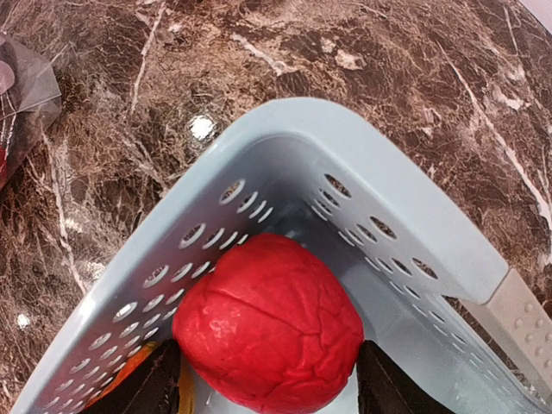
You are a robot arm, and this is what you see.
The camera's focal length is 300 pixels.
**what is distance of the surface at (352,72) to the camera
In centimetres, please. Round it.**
14 cm

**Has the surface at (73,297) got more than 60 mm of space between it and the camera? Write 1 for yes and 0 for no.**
1

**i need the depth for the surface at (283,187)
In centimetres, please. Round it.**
10 cm

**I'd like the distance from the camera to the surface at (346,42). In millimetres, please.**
144 mm

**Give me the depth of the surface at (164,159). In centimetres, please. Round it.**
15 cm

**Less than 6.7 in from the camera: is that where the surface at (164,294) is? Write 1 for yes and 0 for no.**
1

